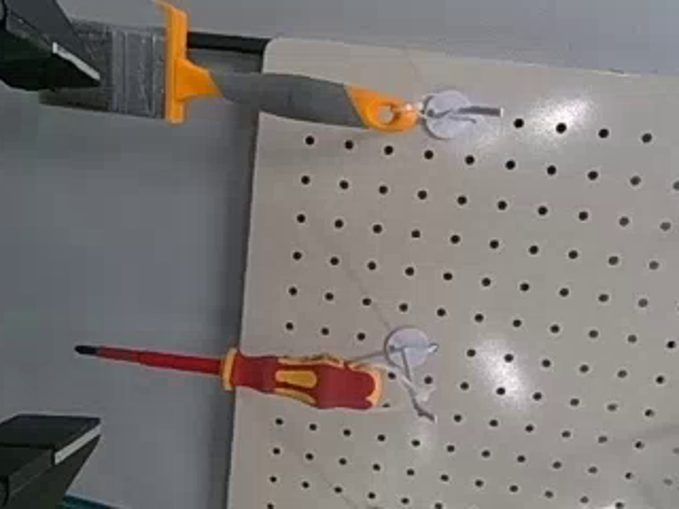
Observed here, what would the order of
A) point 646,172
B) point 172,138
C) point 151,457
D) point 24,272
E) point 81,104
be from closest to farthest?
point 81,104
point 646,172
point 172,138
point 24,272
point 151,457

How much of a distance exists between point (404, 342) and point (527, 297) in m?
0.098

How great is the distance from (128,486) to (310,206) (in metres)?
0.344

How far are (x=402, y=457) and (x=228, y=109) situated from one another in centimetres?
32.0

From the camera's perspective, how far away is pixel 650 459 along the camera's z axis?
0.374 meters

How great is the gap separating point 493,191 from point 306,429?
0.243 metres

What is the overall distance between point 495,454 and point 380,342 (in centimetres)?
13.6

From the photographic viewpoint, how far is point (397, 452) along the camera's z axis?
385 mm

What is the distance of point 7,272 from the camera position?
40.5 centimetres

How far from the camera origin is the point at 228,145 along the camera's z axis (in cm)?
36.9

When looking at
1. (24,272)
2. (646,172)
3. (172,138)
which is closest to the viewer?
(646,172)

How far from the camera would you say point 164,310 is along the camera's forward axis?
0.403 metres

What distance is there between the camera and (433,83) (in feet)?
1.059

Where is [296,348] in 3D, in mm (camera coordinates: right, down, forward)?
(-35, 77, 371)

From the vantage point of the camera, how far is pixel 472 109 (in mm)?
315

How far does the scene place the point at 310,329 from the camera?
0.367m

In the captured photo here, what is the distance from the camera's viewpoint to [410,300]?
356mm

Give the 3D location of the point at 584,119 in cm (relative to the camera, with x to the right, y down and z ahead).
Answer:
(16.7, -9.2, 32.1)

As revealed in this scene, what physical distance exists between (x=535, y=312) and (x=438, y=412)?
4.36 inches

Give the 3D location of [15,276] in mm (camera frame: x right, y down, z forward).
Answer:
(-295, 20, 406)

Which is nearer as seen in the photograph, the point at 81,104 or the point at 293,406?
the point at 81,104

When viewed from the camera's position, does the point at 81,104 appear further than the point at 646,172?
No

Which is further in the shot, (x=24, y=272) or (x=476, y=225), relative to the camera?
(x=24, y=272)
